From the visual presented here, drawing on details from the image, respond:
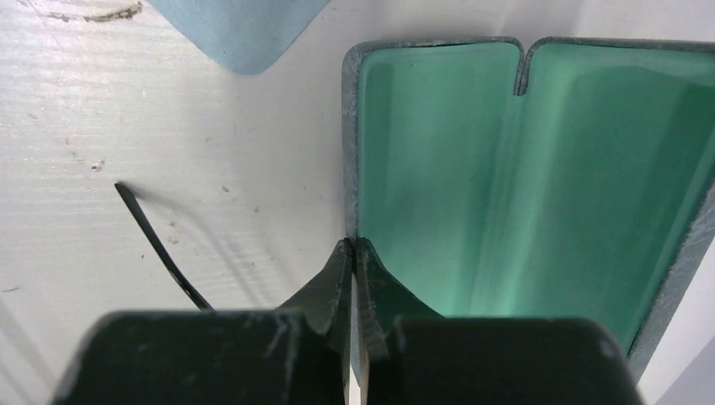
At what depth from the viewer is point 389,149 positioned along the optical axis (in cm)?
14.4

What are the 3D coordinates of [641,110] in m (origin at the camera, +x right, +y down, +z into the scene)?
(0.081, -0.027, 0.103)

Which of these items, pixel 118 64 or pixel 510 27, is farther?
pixel 510 27

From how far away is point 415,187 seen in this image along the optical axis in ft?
0.50

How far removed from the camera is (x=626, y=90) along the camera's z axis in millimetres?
106

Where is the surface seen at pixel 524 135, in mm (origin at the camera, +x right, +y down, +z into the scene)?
(67, -28, 146)

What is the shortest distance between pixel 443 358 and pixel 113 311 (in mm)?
195

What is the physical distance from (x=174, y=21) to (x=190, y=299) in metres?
0.13

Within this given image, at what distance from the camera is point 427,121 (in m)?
0.14

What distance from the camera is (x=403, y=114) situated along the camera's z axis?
0.14m

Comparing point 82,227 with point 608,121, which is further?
point 82,227

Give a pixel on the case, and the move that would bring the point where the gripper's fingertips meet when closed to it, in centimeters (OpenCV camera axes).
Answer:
(506,169), offset (6.4, -3.3, 0.5)

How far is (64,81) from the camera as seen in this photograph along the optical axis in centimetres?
12.2

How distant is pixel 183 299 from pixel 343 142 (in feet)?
0.37

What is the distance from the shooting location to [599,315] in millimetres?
122

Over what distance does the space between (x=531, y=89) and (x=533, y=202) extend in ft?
0.15

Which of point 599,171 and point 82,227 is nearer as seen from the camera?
point 599,171

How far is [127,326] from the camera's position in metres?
0.03
